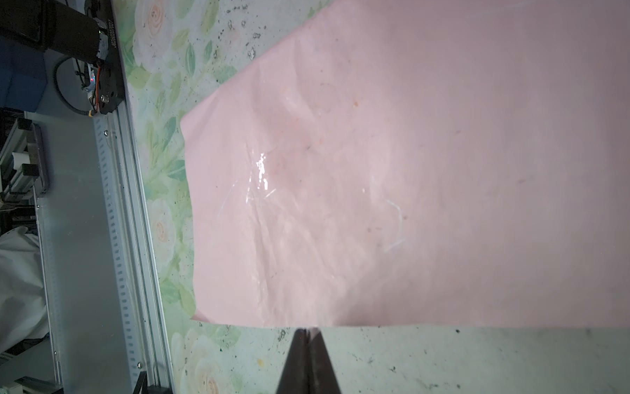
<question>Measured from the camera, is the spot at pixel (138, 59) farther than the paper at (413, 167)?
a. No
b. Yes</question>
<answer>b</answer>
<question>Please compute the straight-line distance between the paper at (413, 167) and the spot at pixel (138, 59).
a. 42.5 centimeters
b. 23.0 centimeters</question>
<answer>a</answer>
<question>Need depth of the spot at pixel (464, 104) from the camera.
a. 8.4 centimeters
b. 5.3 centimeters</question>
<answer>a</answer>
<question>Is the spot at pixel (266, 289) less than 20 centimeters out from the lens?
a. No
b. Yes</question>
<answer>b</answer>
